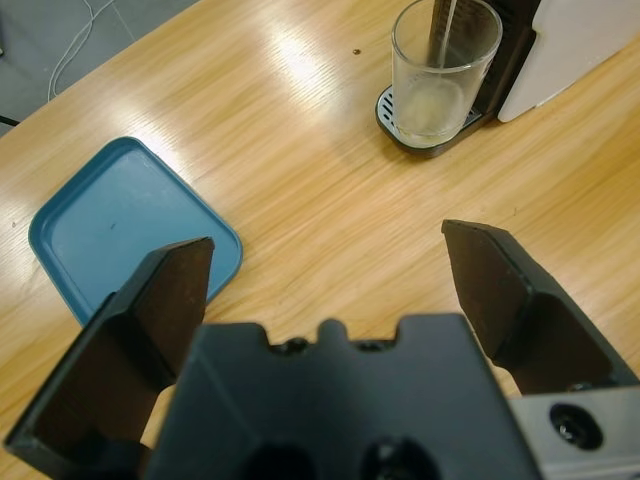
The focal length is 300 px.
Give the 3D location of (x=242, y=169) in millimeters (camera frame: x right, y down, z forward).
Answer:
(-92, -98, 326)

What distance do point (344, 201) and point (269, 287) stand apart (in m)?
0.112

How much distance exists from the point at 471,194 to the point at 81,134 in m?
0.473

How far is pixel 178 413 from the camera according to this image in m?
0.044

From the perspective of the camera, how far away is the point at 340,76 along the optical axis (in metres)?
0.340

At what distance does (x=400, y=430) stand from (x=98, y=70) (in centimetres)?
57.0

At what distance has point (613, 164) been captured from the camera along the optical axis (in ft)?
0.870

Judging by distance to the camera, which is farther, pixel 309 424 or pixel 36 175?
pixel 36 175

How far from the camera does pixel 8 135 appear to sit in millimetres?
400

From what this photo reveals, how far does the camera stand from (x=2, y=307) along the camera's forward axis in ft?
1.065

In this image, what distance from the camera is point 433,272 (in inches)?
10.38

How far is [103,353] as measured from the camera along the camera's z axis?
0.067m

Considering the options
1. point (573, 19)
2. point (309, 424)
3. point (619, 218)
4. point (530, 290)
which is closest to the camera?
point (309, 424)

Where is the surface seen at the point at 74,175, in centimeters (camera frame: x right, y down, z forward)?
(-29.3, -9.7, 34.2)

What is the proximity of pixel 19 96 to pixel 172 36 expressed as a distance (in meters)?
2.012

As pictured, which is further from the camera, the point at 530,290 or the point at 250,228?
the point at 250,228

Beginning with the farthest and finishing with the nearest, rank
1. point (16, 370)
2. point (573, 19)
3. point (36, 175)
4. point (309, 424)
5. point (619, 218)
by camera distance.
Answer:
point (36, 175) → point (16, 370) → point (619, 218) → point (573, 19) → point (309, 424)

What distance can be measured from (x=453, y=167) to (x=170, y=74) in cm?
37.0

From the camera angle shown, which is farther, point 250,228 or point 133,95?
point 133,95

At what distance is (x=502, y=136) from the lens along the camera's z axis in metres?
0.289

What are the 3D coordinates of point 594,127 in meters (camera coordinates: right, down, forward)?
(0.256, -0.126, 0.277)

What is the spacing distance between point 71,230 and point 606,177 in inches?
21.64

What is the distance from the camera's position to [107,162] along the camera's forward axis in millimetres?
350
